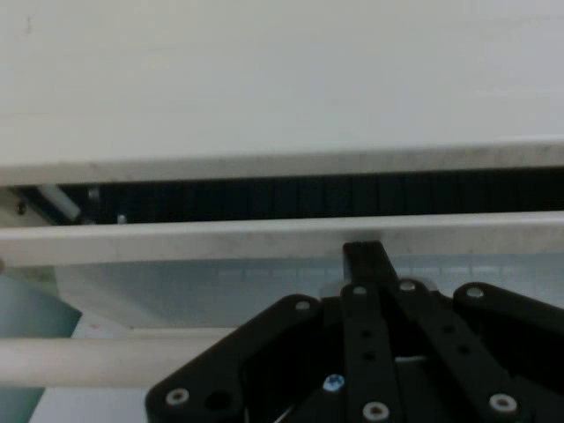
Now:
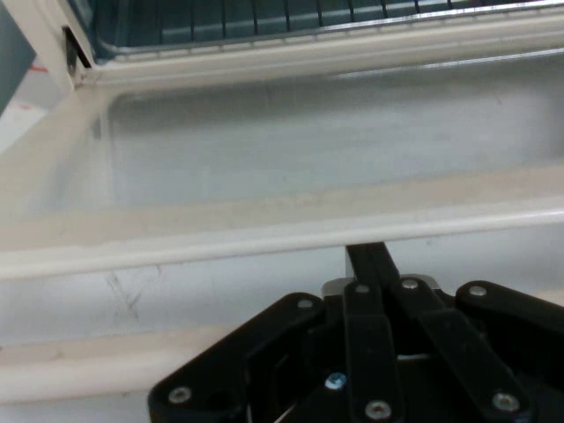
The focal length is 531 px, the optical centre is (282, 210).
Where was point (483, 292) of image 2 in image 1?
on the gripper
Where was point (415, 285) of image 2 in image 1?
on the gripper
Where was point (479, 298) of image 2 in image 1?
on the gripper
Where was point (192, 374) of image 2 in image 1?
on the gripper
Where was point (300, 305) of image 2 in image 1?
on the gripper
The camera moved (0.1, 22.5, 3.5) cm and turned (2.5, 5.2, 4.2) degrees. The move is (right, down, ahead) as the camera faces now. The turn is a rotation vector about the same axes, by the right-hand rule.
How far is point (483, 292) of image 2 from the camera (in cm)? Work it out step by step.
Match in image 1: it moves with the camera, so can't triangulate
Depth ~ 14.2 cm
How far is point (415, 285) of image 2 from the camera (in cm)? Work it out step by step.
Match in image 1: it moves with the camera, so can't triangulate
Depth ~ 14.5 cm
